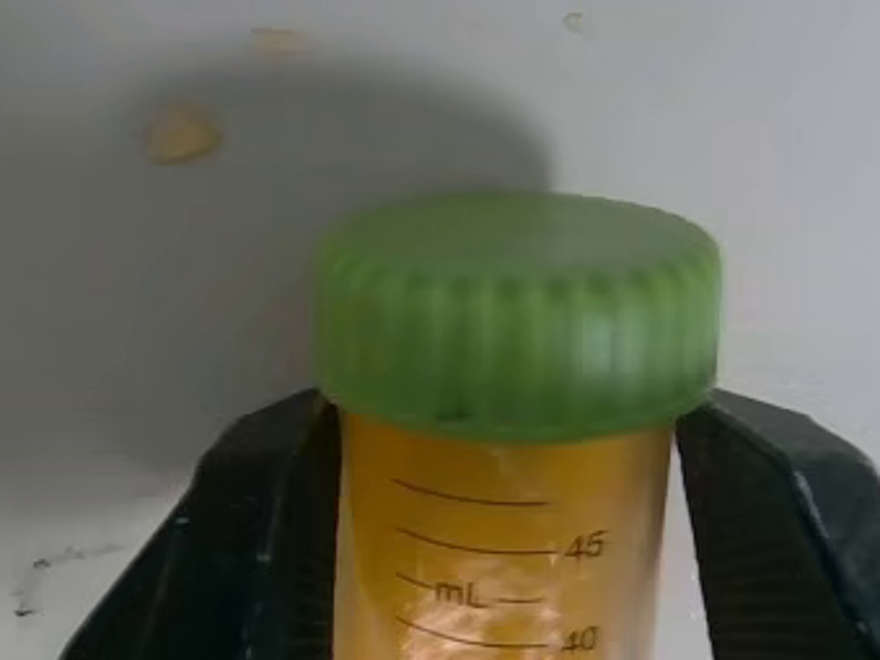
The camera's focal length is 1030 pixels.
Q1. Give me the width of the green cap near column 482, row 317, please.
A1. Just about 1.4 inches.

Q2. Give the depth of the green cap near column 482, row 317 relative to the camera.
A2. About 3.2 inches.

